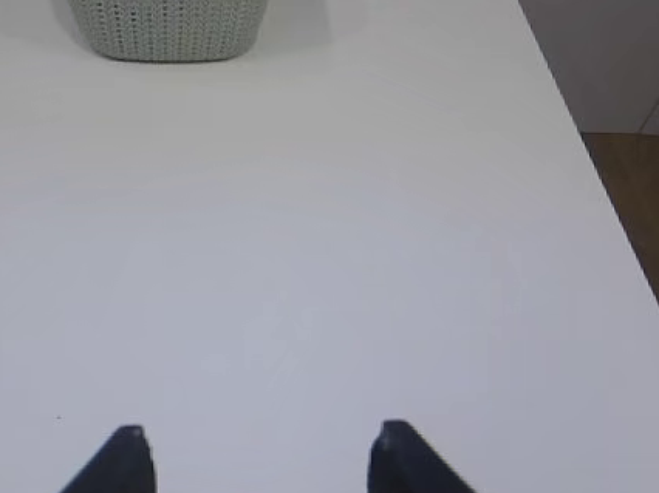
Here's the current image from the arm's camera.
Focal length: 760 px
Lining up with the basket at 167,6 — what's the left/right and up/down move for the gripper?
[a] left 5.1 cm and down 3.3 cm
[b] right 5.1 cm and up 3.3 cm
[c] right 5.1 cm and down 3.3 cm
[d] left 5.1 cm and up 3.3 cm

[d] left 5.1 cm and up 3.3 cm

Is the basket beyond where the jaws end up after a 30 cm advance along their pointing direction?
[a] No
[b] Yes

[b] Yes

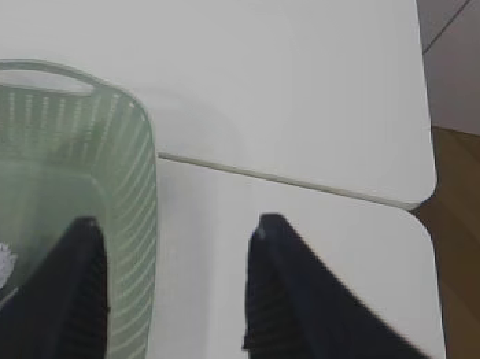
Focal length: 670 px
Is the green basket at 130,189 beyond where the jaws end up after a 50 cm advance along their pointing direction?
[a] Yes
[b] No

[b] No

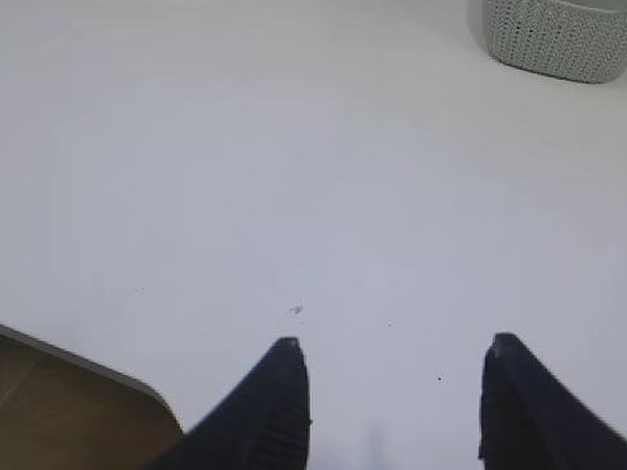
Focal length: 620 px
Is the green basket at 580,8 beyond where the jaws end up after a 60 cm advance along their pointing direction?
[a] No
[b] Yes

[a] No

